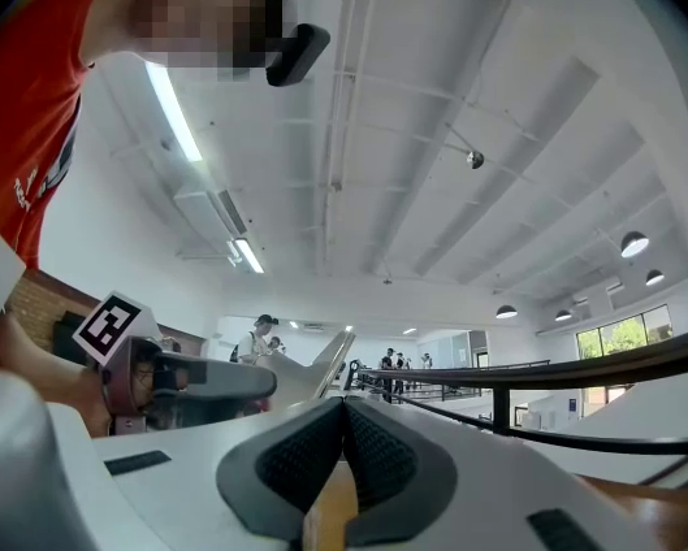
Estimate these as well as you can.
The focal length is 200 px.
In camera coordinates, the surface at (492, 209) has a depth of 3.02 m.
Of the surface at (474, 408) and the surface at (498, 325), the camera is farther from the surface at (498, 325).
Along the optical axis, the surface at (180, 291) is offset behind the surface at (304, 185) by 0.53 m.
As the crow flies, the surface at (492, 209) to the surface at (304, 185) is 3.25 m.
